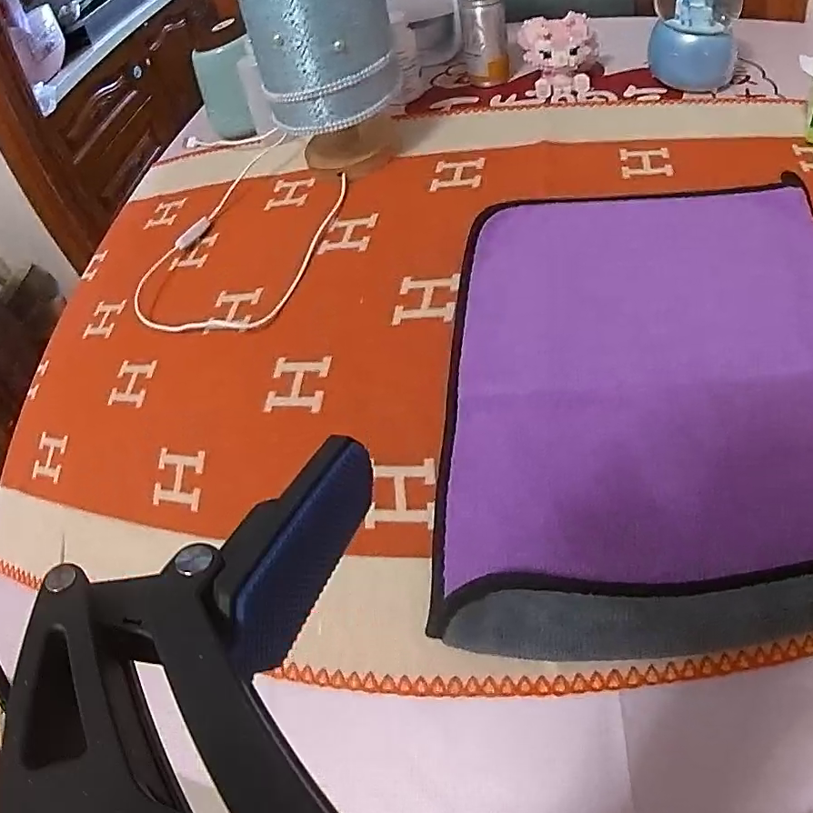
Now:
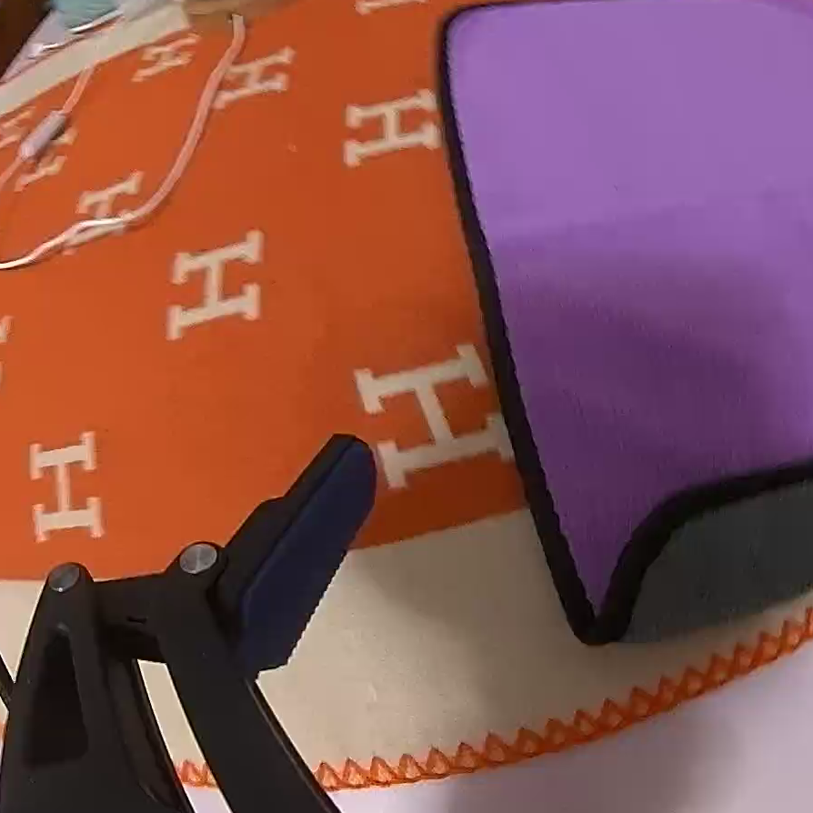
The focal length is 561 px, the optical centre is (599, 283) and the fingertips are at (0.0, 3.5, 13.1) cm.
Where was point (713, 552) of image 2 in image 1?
[513, 613]
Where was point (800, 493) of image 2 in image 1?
[586, 598]
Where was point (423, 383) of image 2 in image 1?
[399, 474]
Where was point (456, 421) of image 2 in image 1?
[410, 501]
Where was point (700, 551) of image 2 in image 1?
[505, 609]
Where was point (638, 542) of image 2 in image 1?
[467, 589]
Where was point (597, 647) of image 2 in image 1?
[430, 641]
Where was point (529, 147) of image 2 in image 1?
[507, 333]
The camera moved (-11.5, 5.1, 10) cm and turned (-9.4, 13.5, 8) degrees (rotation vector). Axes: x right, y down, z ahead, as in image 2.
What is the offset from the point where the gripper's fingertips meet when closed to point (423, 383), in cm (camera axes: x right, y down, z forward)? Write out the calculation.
In image 1: (399, 474)
Lens distortion: too large to triangulate
Estimated depth ≈ 18.9 cm
Right of the camera ≈ -6.2 cm
Down from the camera ≈ 3.5 cm
Offset = (right, down, depth) - fingertips = (-6.2, 3.5, 18.9) - (0.0, 3.5, 13.1) = (-6.2, 0.0, 5.8) cm
Between the fingers? no
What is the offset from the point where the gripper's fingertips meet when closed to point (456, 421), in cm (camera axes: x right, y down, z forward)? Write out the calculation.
In image 1: (410, 501)
Lens distortion: too large to triangulate
Estimated depth ≈ 18.3 cm
Right of the camera ≈ -4.9 cm
Down from the camera ≈ 4.7 cm
Offset = (right, down, depth) - fingertips = (-4.9, 4.7, 18.3) - (0.0, 3.5, 13.1) = (-4.9, 1.2, 5.2) cm
Between the fingers? no
